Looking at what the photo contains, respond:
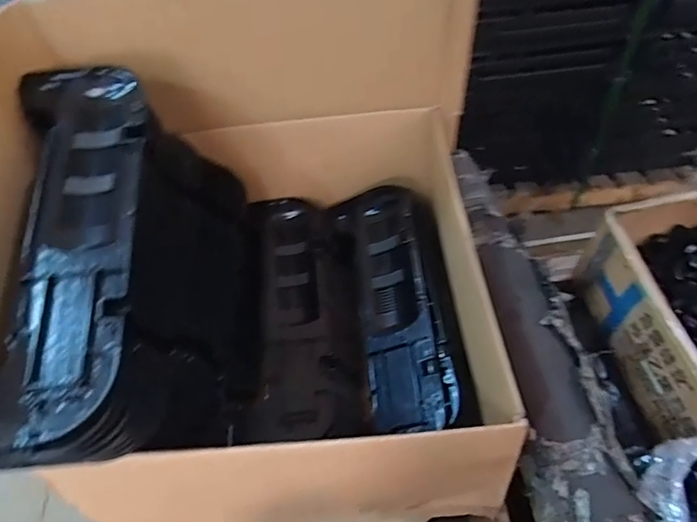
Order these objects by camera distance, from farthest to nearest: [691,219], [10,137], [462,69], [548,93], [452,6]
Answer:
[548,93] > [691,219] > [462,69] > [452,6] > [10,137]

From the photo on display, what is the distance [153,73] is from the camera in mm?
730

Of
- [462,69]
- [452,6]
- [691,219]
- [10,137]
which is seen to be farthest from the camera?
[691,219]

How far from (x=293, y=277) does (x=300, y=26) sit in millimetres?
399

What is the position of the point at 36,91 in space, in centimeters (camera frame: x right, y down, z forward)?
(-41.4, -22.4, 66.8)

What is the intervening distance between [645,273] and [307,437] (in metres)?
0.546

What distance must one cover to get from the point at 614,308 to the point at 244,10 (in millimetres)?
732

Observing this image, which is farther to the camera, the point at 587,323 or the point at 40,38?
the point at 587,323

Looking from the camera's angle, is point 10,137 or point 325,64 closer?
point 10,137

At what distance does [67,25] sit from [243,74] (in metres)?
0.234

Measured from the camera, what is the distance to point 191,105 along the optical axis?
0.762 meters

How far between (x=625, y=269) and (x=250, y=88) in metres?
0.634

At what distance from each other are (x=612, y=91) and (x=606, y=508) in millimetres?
1369

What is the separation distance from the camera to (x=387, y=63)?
0.738 m

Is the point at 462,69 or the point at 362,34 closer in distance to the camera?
the point at 362,34

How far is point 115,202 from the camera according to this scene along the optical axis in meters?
0.590

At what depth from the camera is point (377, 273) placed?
0.863 meters

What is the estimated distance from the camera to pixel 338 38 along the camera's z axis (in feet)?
2.396

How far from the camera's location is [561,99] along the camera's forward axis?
1707mm

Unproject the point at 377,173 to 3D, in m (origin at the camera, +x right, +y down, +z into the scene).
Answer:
(0.054, -0.162, 0.952)

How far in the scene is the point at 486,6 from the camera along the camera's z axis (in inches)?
64.02

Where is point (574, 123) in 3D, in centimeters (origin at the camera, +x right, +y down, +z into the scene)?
(75.5, -45.8, 171.8)

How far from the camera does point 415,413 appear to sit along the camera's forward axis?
708 mm
